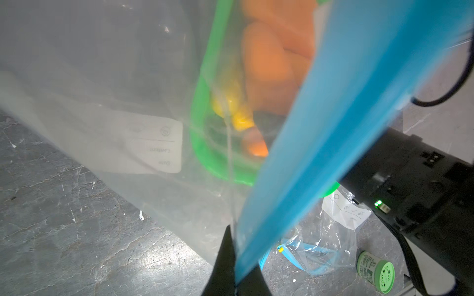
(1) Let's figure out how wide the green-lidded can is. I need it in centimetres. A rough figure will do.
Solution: 6 cm
